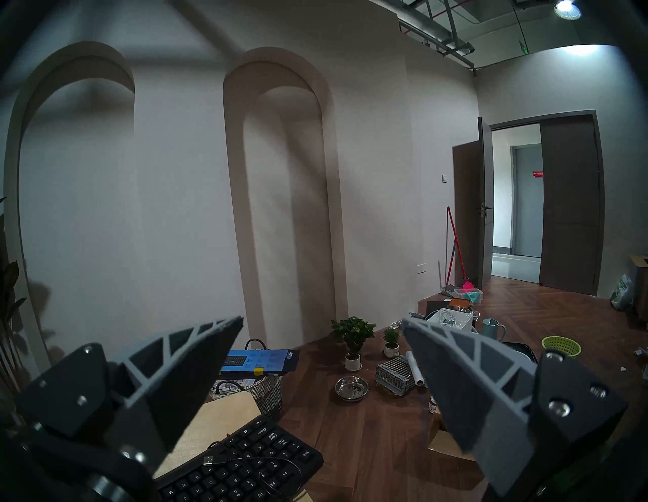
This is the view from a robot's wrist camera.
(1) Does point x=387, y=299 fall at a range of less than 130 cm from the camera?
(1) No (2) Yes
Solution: (1) No
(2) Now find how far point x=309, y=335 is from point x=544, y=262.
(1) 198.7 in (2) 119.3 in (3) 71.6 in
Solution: (2) 119.3 in
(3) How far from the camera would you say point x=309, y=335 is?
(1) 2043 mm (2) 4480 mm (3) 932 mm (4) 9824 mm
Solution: (1) 2043 mm
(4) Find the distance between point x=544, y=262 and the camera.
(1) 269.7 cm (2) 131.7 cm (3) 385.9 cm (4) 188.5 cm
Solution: (1) 269.7 cm
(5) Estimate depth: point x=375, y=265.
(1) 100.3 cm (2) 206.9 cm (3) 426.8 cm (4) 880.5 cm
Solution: (2) 206.9 cm
